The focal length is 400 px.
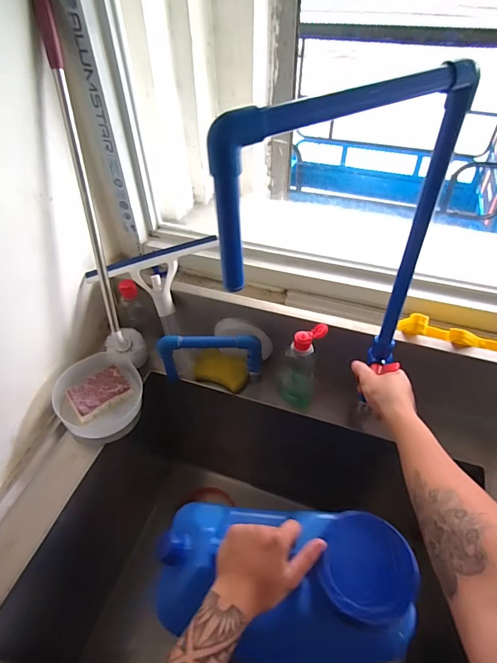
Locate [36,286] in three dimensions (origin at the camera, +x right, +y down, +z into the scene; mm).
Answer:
(-331, -70, 612)

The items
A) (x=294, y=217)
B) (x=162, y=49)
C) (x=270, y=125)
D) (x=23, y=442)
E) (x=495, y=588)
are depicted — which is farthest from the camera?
(x=294, y=217)

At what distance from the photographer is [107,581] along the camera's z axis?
841 millimetres

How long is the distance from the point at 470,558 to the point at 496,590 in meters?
0.029

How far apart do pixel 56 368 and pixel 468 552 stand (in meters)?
0.633

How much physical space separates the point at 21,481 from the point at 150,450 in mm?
350

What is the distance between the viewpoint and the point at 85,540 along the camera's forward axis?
32.71 inches

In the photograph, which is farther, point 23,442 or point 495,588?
point 23,442

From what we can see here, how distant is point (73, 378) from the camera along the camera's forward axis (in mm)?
675

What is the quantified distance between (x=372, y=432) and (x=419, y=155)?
2.149 metres

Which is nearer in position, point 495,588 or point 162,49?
point 495,588

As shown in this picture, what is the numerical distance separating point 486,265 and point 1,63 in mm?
1065

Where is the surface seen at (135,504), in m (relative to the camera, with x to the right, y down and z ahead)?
(-0.259, 0.396, 0.910)

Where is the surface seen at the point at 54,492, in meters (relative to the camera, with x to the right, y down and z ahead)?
(-0.302, 0.250, 0.613)

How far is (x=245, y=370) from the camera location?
74.0 centimetres

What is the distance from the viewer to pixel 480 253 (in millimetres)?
1011

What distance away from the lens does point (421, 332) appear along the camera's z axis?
0.607 metres

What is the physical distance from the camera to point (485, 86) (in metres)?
2.077

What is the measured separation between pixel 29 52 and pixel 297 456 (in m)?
0.949

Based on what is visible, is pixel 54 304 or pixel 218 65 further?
pixel 218 65

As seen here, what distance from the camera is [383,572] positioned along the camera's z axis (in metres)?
0.475

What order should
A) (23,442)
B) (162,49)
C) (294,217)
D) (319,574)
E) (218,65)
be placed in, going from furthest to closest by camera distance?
(294,217)
(218,65)
(162,49)
(23,442)
(319,574)

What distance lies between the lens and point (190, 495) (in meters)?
0.974
